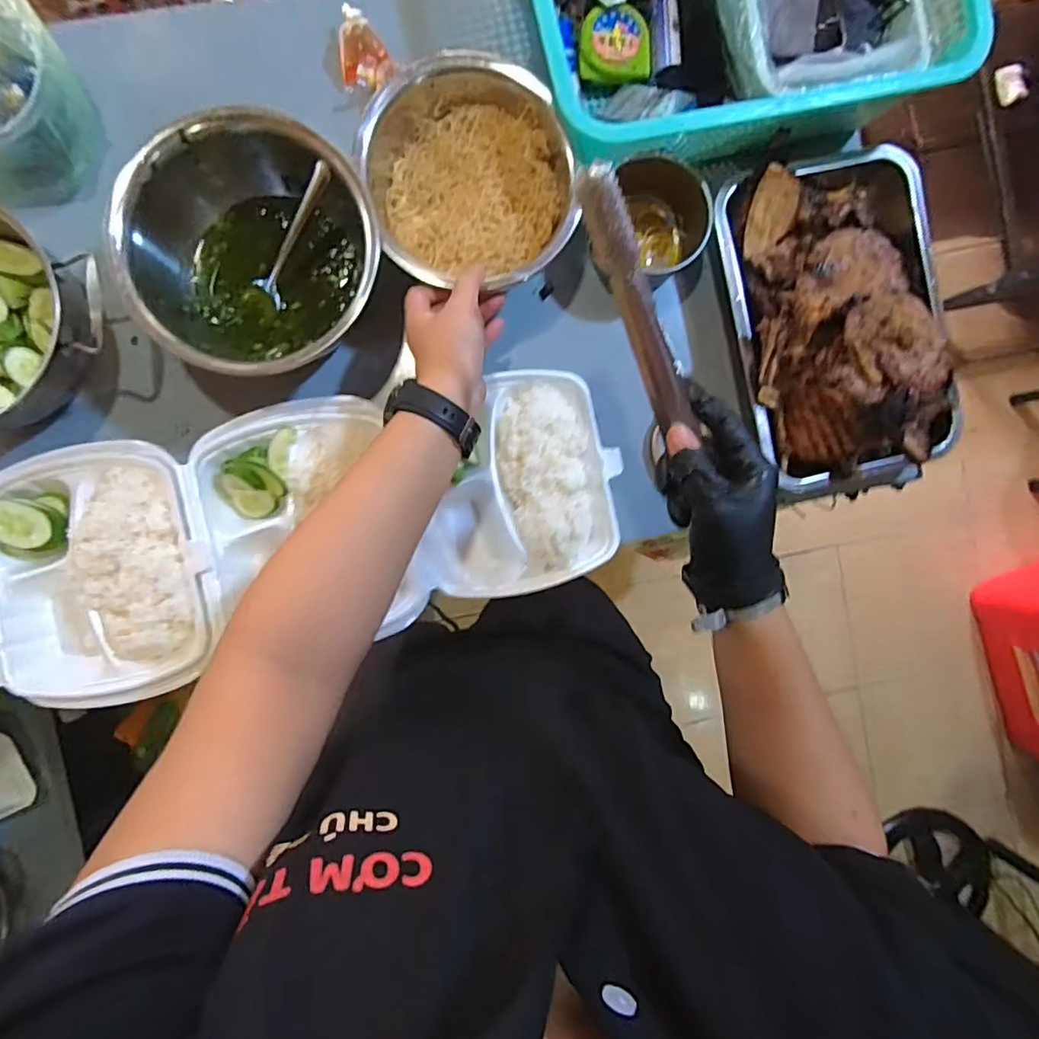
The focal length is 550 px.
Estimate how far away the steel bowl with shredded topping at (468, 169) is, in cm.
49.1
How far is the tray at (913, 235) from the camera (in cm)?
52.8
